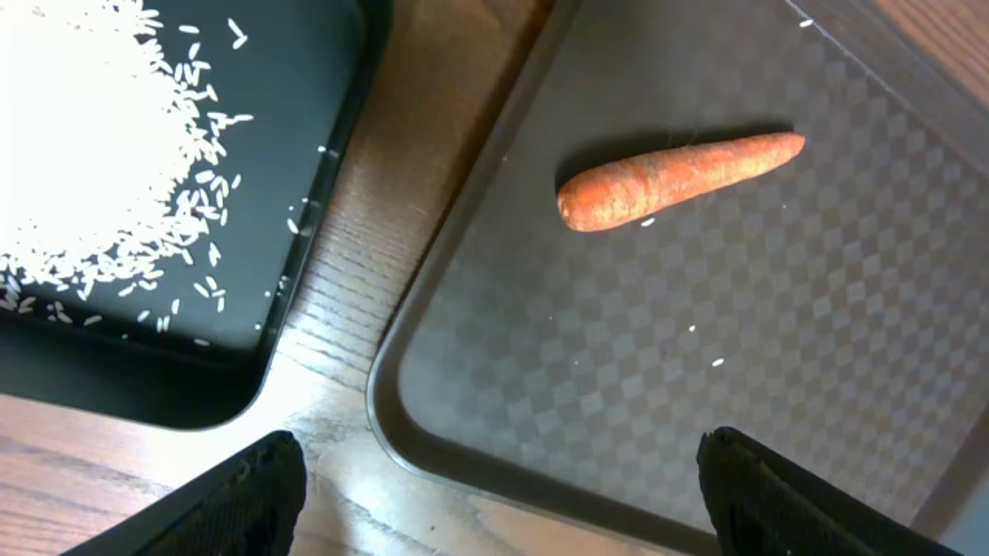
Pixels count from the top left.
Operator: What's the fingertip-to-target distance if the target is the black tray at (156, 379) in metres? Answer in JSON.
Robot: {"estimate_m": 0.179}
